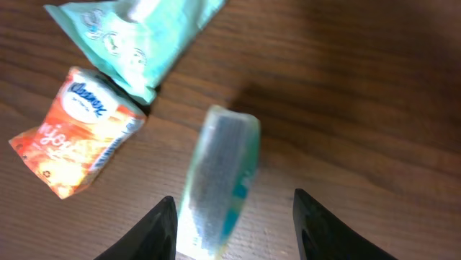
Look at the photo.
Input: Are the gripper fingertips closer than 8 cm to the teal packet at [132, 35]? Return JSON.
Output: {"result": false}
